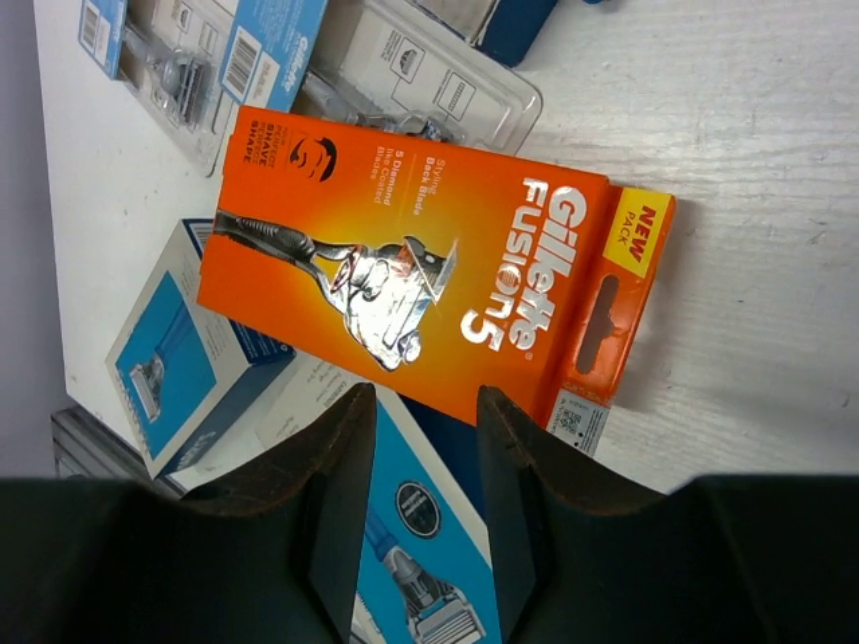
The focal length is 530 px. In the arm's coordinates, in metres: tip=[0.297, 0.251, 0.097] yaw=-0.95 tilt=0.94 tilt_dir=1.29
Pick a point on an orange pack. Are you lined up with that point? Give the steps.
Orange pack: at (439, 269)
Where the gripper would land, going straight down: (520, 350)
Gap right in the picture ≈ -0.035 m
Gap up in the picture ≈ 0.027 m
Picture right, in the arm's axes = (cos(yaw), sin(yaw)) = (cos(-0.95), sin(-0.95)) = (0.582, -0.813)
Picture up, in the arm's axes = (-sin(yaw), cos(yaw)) = (0.813, 0.582)
Move = gap right · picture right + gap up · picture up = -0.035 · (0.582, -0.813) + 0.027 · (0.813, 0.582) = (0.002, 0.044) m
Target = tip + move = (0.297, 0.251) + (0.002, 0.044) = (0.299, 0.295) m
Distance to move = √(0.002² + 0.044²) = 0.044 m
Lined up (within 0.02 m)? 0.044 ≥ 0.02, so no
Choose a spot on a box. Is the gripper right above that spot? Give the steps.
Box: at (185, 368)
Where the gripper would land, going straight down: (520, 350)
Gap right in the picture ≈ -0.260 m
Gap up in the picture ≈ -0.055 m
Picture right, in the arm's axes = (cos(yaw), sin(yaw)) = (cos(-0.95), sin(-0.95)) = (0.582, -0.813)
Picture up, in the arm's axes = (-sin(yaw), cos(yaw)) = (0.813, 0.582)
Move = gap right · picture right + gap up · picture up = -0.260 · (0.582, -0.813) + (-0.055) · (0.813, 0.582) = (-0.196, 0.179) m
Target = tip + move = (0.297, 0.251) + (-0.196, 0.179) = (0.101, 0.430) m
Distance to move = √((-0.196)² + 0.179²) = 0.265 m
Lined up (within 0.02 m)? 0.265 ≥ 0.02, so no
